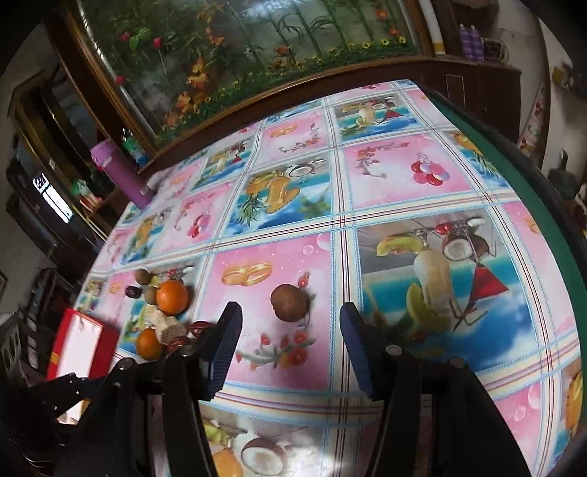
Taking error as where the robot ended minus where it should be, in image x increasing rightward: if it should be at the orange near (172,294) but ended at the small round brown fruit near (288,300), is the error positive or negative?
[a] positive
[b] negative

[a] positive

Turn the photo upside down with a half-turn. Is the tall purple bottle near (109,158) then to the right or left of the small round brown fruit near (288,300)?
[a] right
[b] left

[a] right

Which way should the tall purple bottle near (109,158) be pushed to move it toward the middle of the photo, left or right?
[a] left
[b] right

[b] right

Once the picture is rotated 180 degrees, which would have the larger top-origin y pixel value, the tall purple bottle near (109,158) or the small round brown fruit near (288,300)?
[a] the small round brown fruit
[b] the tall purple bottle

[b] the tall purple bottle

